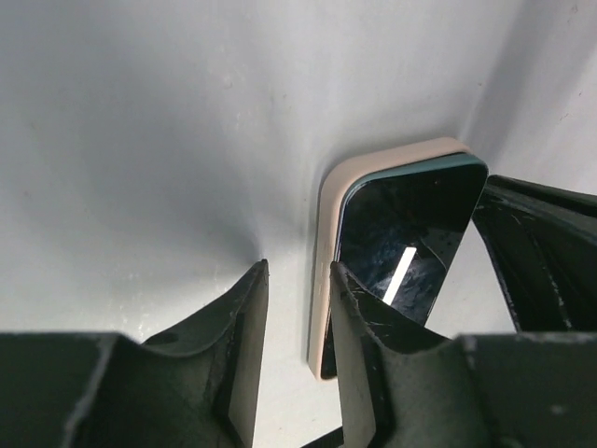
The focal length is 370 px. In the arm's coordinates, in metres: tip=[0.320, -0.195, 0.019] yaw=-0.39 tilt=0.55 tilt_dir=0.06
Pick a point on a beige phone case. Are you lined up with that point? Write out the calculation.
Beige phone case: pixel (351, 170)
Spot straight below the gripper: (284, 253)
Error right in the picture ≈ 0.026 m
Error up in the picture ≈ 0.037 m
Picture right, in the arm's axes = (cos(yaw), sin(yaw)) = (cos(-0.39), sin(-0.39)) = (0.925, -0.380)
Picture up, in the arm's axes = (-sin(yaw), cos(yaw)) = (0.380, 0.925)
Move = error right × picture right + error up × picture up = 0.026 × (0.925, -0.380) + 0.037 × (0.380, 0.925) = (0.038, 0.024) m
Goal = tip + move = (0.320, -0.195) + (0.038, 0.024) = (0.358, -0.171) m
Length of the move = √(0.038² + 0.024²) = 0.045 m
Lined up (within 0.02 m)? 0.045 ≥ 0.02, so no
